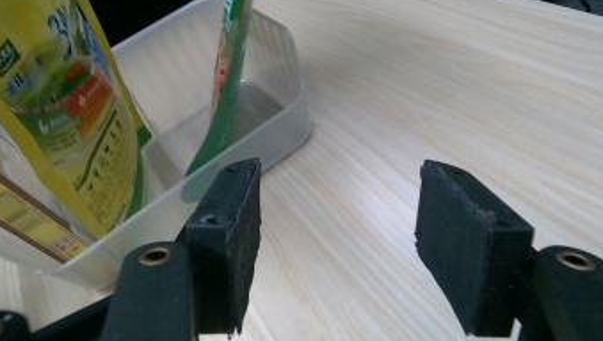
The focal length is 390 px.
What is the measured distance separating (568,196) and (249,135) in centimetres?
21.1

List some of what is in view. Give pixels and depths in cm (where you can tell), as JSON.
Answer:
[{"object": "translucent plastic tub", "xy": [278, 114]}, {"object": "counter", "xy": [495, 61], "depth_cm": 32.5}, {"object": "glossy yellow pouch", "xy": [50, 80], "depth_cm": 20.9}]

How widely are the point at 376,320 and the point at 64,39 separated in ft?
0.796

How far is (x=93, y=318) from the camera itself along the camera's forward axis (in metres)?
0.065

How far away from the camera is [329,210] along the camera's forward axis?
277 mm

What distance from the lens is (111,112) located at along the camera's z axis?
26.9 centimetres

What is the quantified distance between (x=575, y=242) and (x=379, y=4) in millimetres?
315

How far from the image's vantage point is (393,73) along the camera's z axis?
0.349m

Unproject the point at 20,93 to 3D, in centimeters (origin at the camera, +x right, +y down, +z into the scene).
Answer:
(-13.6, -3.8, 18.5)

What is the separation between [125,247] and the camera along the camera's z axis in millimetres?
266

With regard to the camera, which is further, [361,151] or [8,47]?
[361,151]

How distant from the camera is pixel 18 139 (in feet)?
0.590

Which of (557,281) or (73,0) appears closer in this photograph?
(557,281)

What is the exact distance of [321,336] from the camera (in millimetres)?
227

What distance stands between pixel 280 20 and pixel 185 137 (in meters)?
0.196

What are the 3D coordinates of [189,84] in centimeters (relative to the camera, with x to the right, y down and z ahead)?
(-11.2, -8.6, 38.3)

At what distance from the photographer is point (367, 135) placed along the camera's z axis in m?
0.311

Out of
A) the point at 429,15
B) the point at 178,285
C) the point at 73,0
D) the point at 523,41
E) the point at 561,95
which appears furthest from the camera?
the point at 429,15
